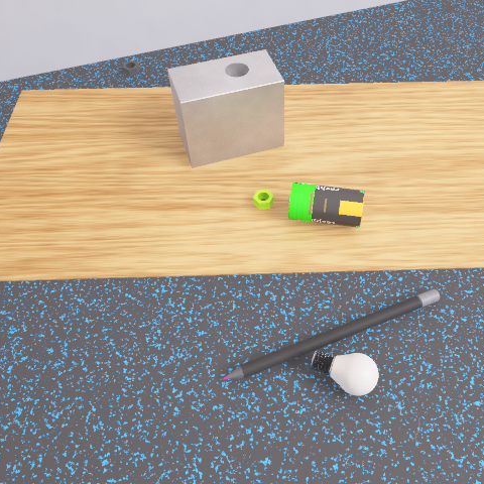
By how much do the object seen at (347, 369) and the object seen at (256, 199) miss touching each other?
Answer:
12.2cm.
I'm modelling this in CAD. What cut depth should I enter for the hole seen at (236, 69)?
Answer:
0.9cm.
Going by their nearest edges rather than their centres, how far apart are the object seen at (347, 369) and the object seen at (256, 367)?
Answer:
0.6cm.
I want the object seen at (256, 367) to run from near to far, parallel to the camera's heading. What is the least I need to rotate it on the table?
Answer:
73°.
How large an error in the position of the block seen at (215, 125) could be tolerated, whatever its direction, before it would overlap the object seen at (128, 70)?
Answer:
9.6cm.
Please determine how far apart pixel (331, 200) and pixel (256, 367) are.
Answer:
12.4cm.
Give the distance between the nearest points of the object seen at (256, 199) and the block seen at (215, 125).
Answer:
4.6cm.
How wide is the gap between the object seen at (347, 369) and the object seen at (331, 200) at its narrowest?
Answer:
9.8cm.
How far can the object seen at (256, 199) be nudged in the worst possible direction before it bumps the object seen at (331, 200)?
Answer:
1.3cm.
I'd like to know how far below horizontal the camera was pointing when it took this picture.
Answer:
51°.
